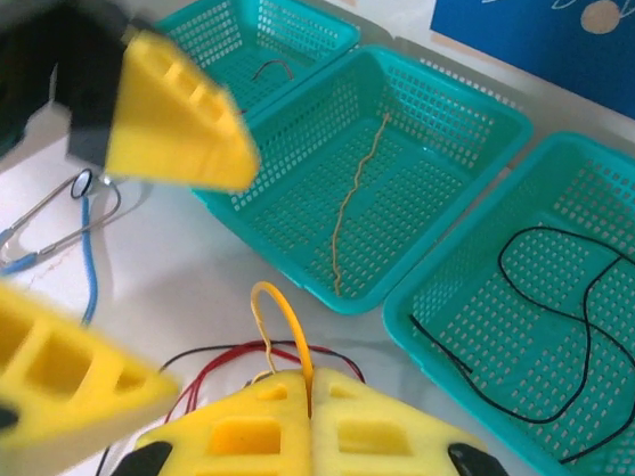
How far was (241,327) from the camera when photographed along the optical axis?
1.645 ft

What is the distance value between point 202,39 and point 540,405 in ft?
2.29

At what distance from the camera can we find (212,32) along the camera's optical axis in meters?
0.73

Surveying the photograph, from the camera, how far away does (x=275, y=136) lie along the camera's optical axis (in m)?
0.57

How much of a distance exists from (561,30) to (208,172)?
499 millimetres

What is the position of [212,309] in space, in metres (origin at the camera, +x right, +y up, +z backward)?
(-0.121, -0.082, -0.514)

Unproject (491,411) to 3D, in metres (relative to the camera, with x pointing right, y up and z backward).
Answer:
(0.136, -0.136, -0.353)

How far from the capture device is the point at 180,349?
19.17 inches

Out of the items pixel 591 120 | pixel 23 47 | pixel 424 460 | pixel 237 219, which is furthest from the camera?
pixel 591 120

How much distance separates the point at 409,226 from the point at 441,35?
266 millimetres

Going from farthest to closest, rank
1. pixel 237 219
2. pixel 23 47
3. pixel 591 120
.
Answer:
pixel 591 120 → pixel 237 219 → pixel 23 47

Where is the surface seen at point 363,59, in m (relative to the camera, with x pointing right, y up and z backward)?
(0.063, 0.248, -0.622)

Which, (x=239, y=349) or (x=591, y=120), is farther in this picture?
(x=591, y=120)

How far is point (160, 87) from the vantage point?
0.15 m

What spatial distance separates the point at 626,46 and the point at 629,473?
1.353 feet

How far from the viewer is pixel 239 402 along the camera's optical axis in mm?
76

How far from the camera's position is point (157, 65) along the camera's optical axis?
0.15 meters

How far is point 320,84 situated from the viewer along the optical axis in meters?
0.59

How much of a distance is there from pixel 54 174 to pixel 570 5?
68.4 centimetres

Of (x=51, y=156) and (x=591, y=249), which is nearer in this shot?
(x=591, y=249)

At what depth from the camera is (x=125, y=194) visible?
0.61m

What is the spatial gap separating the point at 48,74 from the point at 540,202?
1.876 feet

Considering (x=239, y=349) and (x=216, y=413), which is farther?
(x=239, y=349)
